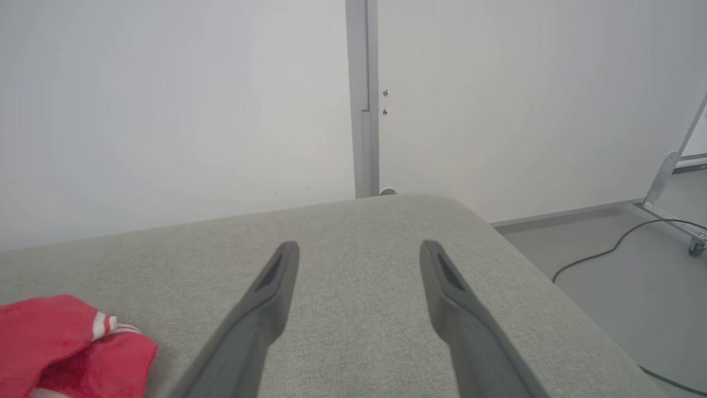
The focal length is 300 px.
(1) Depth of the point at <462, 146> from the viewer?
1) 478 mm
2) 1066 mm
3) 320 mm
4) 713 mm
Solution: 4) 713 mm
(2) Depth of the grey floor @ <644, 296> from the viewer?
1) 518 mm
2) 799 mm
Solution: 2) 799 mm
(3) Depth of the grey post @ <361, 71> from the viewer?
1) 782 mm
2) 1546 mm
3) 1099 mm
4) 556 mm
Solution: 4) 556 mm
